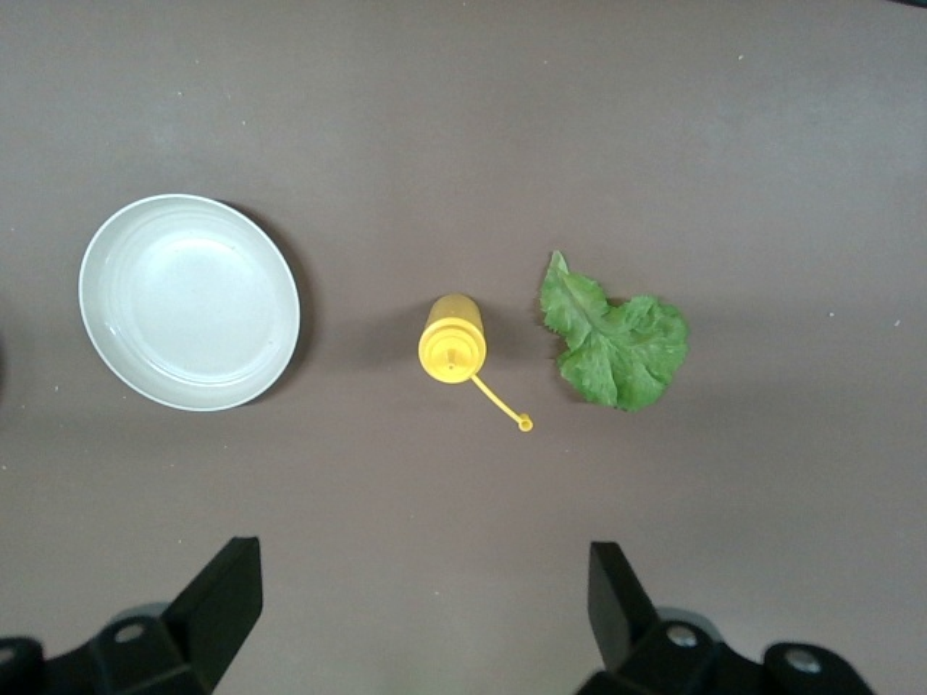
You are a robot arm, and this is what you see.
in-plane offset from the tool axis to the lettuce leaf at x=616, y=340 (cm): right by 15.4, then up by 2.6
remaining stroke from the jaw tips to the lettuce leaf at x=616, y=340 (cm): 36.5
